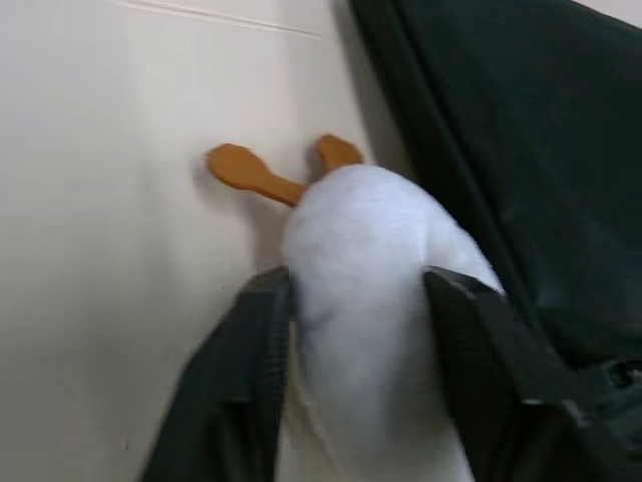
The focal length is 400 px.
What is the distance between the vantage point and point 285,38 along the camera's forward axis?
17.1 cm

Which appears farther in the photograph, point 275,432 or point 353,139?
point 353,139

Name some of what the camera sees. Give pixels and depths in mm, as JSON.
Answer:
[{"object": "fluffy white plush", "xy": [371, 301], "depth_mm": 88}]

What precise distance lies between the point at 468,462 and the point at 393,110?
0.138m

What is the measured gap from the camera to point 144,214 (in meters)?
0.116

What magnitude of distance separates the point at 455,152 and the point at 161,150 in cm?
9.8

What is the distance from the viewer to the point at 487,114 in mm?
140

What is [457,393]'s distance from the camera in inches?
2.99

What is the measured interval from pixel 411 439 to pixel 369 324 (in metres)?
0.024

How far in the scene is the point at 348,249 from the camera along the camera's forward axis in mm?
91

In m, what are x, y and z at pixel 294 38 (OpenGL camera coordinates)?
(-0.011, 0.086, -0.173)

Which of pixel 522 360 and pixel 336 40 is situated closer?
pixel 522 360

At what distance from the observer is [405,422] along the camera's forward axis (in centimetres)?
8.0

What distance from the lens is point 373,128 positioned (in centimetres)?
16.4

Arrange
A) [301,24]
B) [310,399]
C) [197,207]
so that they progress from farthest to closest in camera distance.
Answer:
[301,24]
[197,207]
[310,399]

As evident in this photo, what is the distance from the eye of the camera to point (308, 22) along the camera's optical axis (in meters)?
0.180

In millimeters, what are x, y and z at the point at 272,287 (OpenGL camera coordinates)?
(-9, -10, -77)

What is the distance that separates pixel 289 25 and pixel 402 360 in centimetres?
15.4
